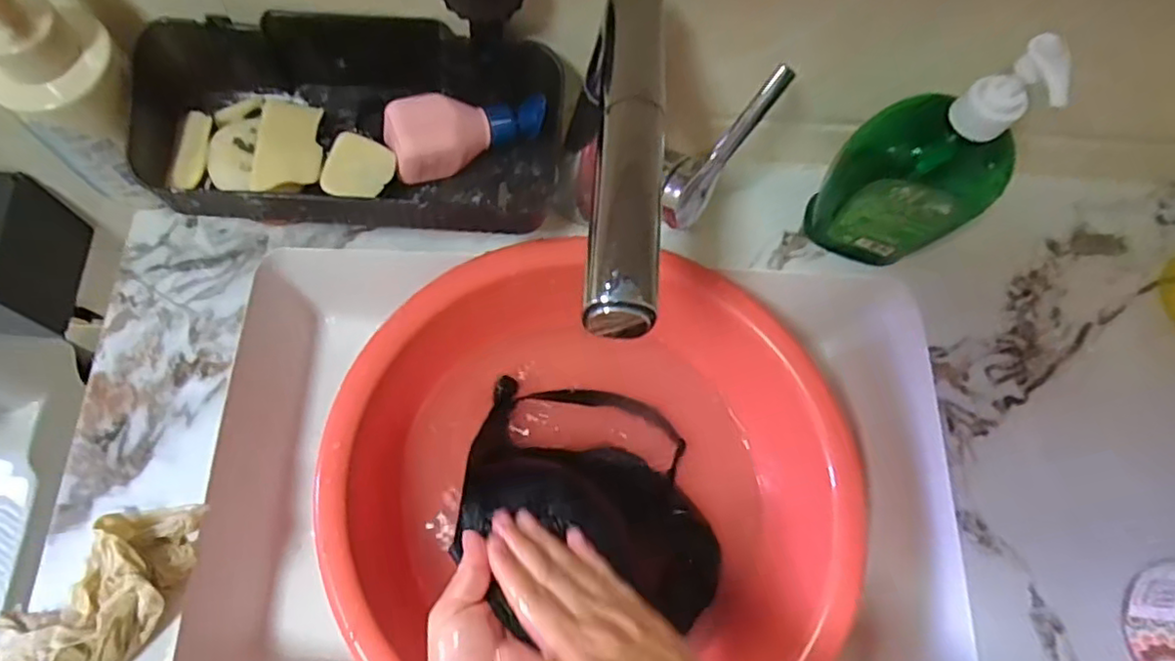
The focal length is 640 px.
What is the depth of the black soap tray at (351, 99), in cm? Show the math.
Endpoints: (130, 107), (564, 130)
Physical size ≈ 28.0 cm
Size in pixels = sqrt((564 - 130)^2 + (130 - 107)^2) = 435 px
Distance from the camera = focal length * physical size / size in pixels = 640 * 28.0 / 435 = 41.2 cm
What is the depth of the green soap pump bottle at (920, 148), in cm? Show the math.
Endpoints: (801, 230), (1070, 83)
Physical size ≈ 19.3 cm
Size in pixels = sqrt((1070 - 801)^2 + (230 - 83)^2) = 307 px
Distance from the camera = focal length * physical size / size in pixels = 640 * 19.3 / 307 = 40.2 cm
